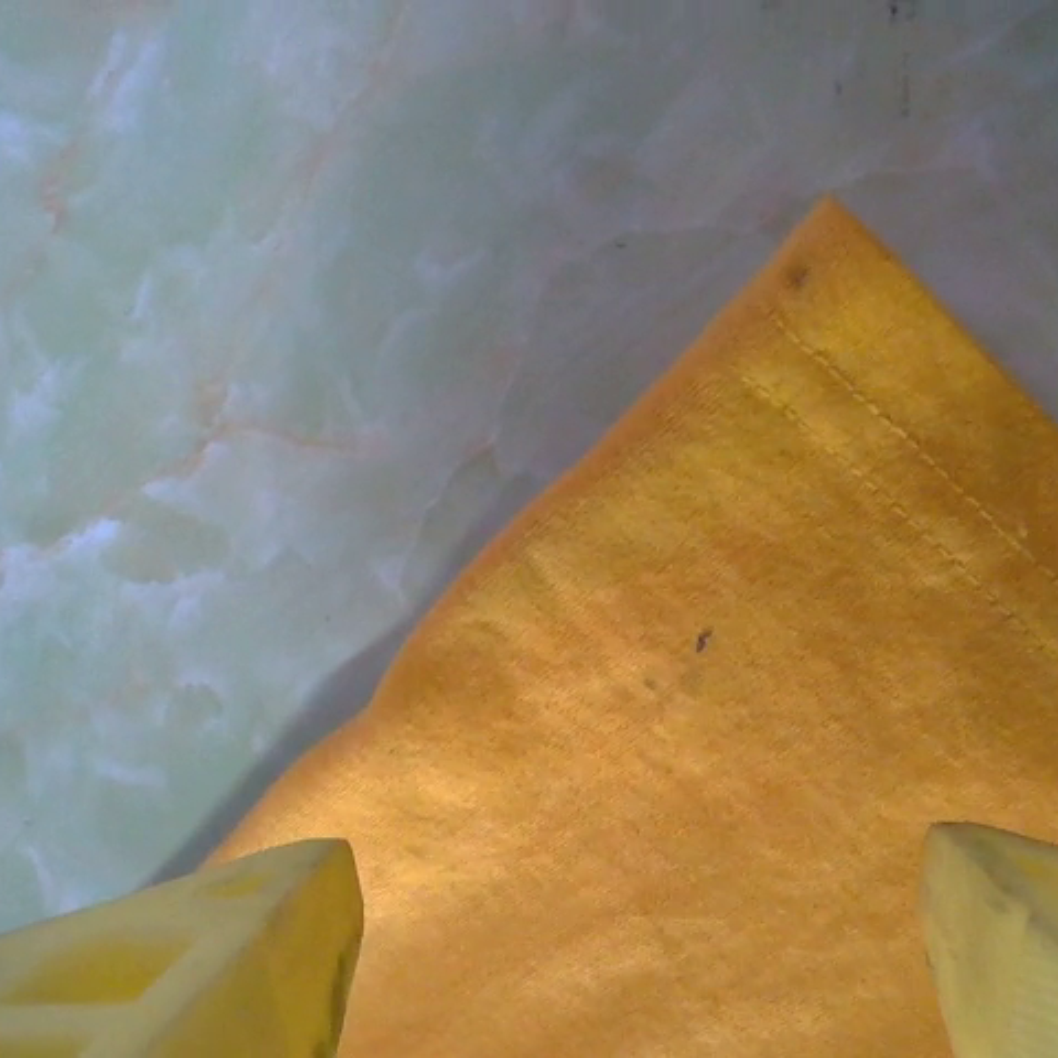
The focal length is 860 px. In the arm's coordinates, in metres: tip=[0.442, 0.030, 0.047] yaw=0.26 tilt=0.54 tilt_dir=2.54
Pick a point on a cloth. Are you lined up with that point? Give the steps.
Cloth: pixel (836, 607)
Where the gripper would land: (718, 778)
Gap right in the image ~ 0.017 m
Gap up in the image ~ 0.024 m
Image right, in the arm's axes = (cos(yaw), sin(yaw)) = (cos(0.26), sin(0.26)) = (0.966, 0.257)
Image up, in the arm's axes = (-sin(yaw), cos(yaw)) = (-0.257, 0.966)
Move = gap right * image right + gap up * image up = 0.017 * (0.966, 0.257) + 0.024 * (-0.257, 0.966) = (0.010, 0.028) m
New position = tip + move = (0.442, 0.030) + (0.010, 0.028) = (0.452, 0.058) m
Length of the move = sqrt(0.010**2 + 0.028**2) = 0.030 m
Lined up (within 0.02 m)? 0.030 >= 0.02, so no
